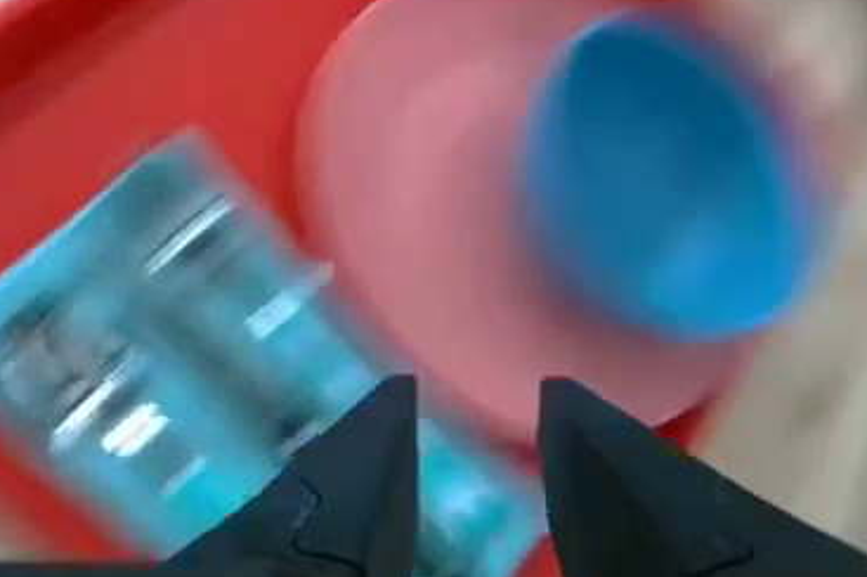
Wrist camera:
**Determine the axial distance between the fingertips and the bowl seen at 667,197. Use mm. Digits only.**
282

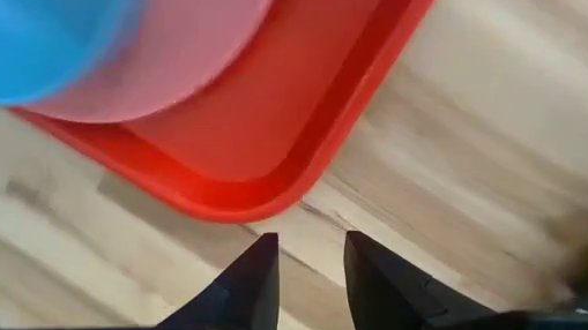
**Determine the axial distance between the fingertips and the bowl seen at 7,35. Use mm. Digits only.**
140

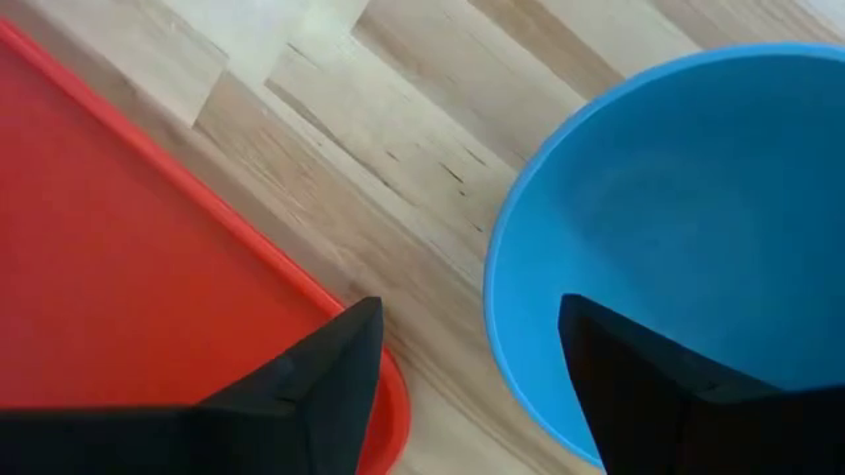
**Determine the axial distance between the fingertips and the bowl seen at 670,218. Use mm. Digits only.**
93

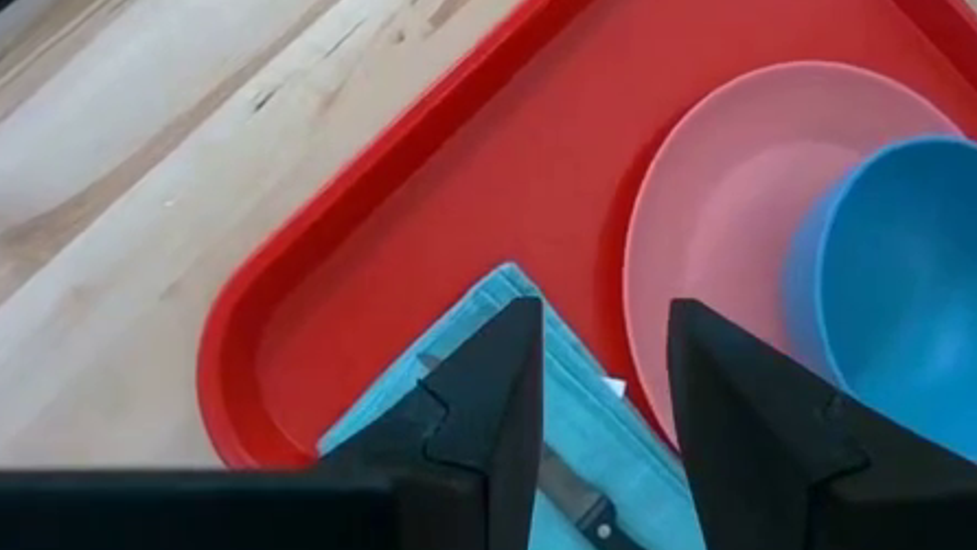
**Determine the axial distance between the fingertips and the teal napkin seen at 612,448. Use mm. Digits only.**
187

